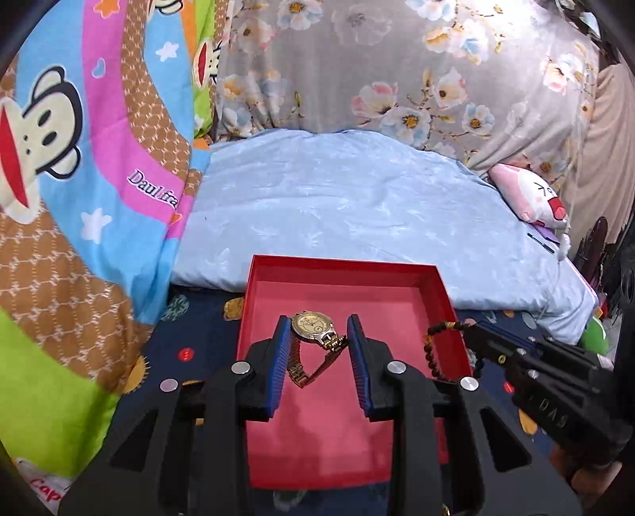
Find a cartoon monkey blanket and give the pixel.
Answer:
(79, 159)

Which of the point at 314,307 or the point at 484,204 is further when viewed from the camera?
the point at 484,204

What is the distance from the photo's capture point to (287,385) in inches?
8.94

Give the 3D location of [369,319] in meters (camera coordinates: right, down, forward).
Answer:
(0.065, 0.076, 0.293)

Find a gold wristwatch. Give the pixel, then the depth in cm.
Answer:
(312, 326), 12.3 cm

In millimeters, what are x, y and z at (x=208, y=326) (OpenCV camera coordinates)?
(-142, 89, 286)

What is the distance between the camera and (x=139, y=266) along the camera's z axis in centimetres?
25.7

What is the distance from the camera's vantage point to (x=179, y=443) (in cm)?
4.3

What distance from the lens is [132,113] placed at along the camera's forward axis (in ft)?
1.06

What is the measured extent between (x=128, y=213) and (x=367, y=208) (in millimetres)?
460

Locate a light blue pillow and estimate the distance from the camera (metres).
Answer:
[337, 199], 0.522 metres

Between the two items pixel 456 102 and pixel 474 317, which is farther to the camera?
pixel 456 102

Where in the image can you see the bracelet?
(429, 351)

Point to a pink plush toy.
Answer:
[532,195]

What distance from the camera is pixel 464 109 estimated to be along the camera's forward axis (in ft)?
2.44

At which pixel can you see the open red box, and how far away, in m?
(341, 265), 0.292 m

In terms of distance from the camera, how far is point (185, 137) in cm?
45.6

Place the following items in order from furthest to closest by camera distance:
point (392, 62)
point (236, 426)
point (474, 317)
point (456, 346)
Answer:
point (392, 62)
point (474, 317)
point (456, 346)
point (236, 426)

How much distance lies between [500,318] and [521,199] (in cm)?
67.7

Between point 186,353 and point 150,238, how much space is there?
17.4cm

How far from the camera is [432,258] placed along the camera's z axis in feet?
1.31

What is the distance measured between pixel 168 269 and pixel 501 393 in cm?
50.9

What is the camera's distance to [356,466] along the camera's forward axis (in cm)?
17.2
